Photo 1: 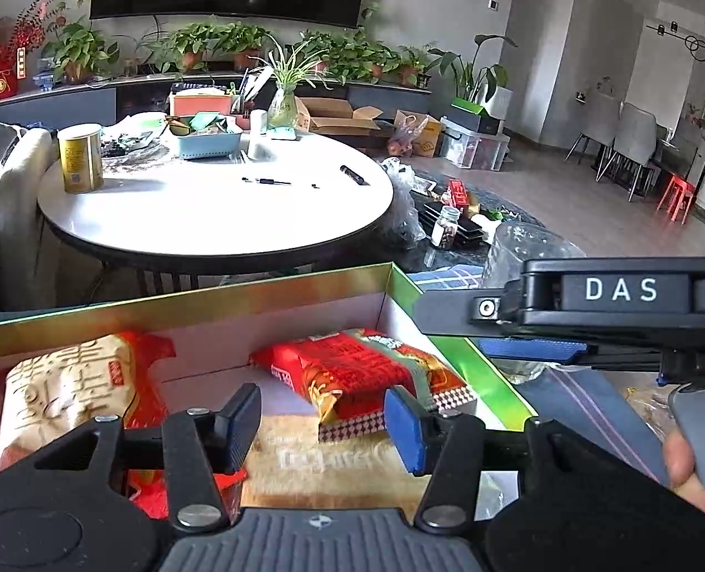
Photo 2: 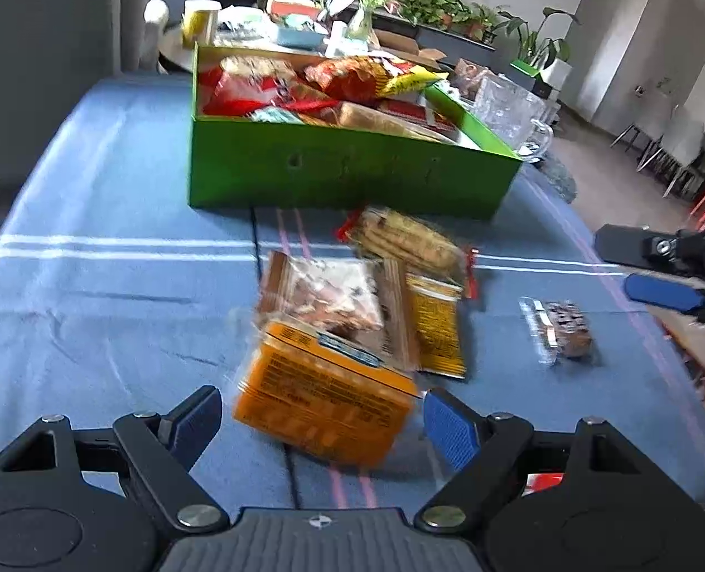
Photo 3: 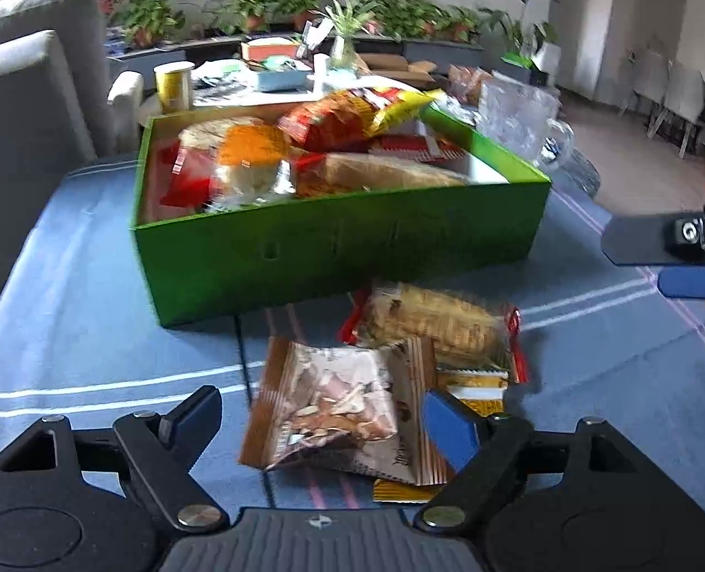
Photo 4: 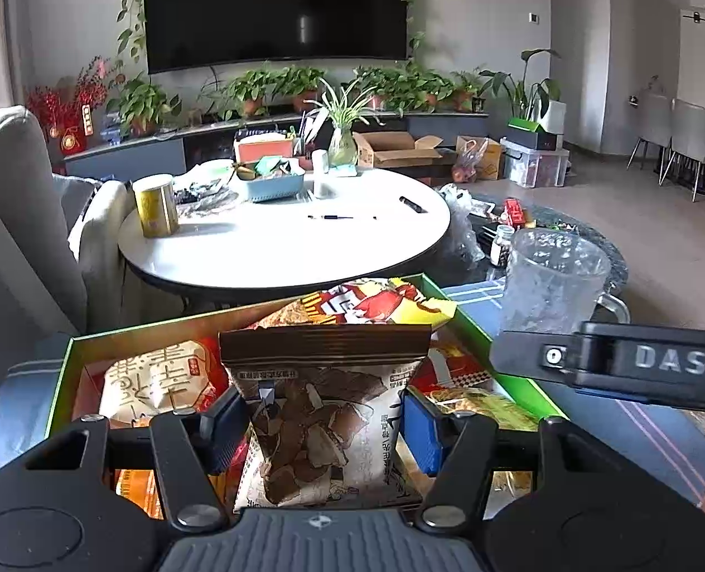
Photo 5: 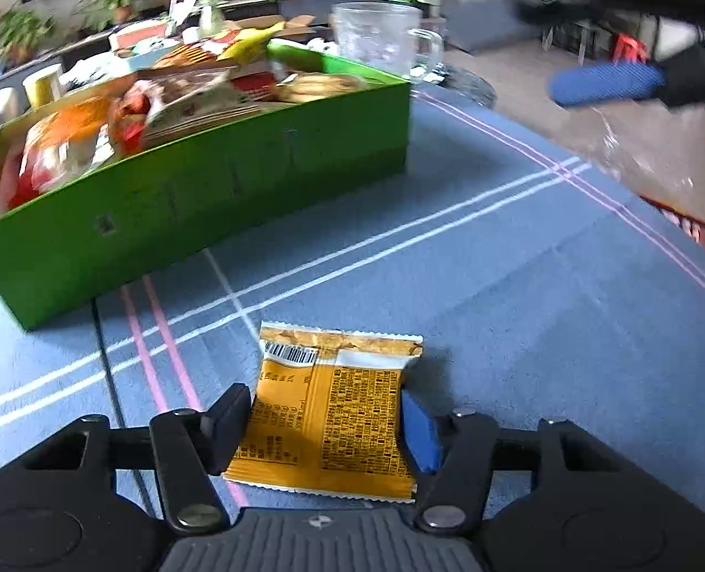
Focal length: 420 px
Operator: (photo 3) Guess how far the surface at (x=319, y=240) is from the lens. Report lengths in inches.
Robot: It's about 9.2 inches away.
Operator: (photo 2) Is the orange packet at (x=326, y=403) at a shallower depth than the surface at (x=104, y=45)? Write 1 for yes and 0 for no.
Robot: 1
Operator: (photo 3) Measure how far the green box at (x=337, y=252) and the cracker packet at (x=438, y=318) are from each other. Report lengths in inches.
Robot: Best guess: 2.7 inches.
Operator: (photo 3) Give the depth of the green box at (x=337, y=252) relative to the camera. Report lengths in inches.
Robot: Looks like 9.6 inches.
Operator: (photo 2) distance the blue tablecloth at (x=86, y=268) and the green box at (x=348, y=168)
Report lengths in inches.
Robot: approx 7.6 inches
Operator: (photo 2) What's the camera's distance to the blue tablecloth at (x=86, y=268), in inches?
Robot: It's roughly 8.3 inches from the lens.
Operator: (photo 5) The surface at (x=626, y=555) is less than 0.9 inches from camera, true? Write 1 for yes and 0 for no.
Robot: 0
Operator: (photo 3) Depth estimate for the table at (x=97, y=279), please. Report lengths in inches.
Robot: Roughly 10.0 inches.
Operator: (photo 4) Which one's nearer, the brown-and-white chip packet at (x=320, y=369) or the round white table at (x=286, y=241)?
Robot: The brown-and-white chip packet, it seems.
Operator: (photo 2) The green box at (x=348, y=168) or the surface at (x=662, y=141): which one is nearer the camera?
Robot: It looks like the green box at (x=348, y=168) is nearer.
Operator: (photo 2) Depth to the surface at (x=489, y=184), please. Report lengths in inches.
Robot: That's 13.8 inches.
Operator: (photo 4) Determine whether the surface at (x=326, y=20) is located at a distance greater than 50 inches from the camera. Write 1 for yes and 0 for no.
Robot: 1
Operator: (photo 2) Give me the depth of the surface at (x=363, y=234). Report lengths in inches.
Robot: About 11.4 inches from the camera.
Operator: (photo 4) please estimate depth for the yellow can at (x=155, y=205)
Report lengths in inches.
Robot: Roughly 30.3 inches.
